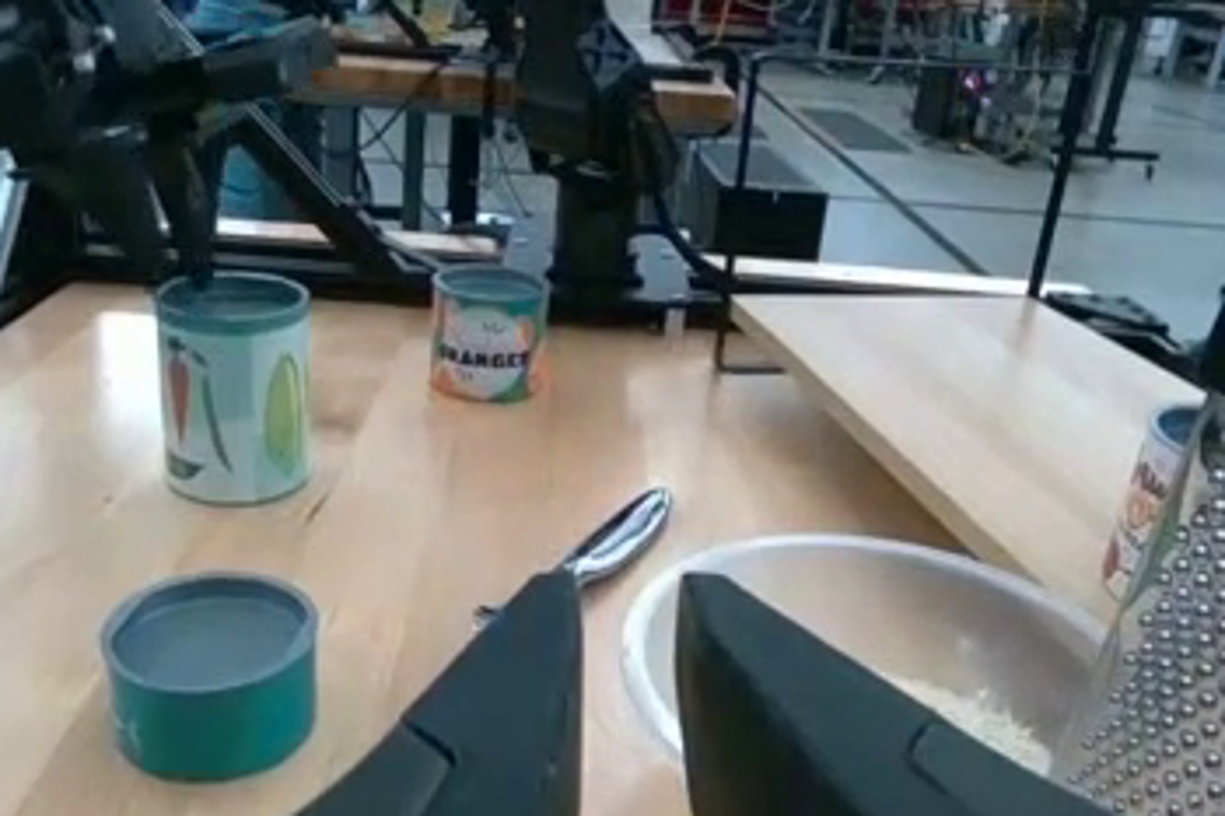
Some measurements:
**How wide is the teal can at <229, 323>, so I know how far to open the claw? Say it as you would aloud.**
six centimetres

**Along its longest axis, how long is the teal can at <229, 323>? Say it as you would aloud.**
ten centimetres

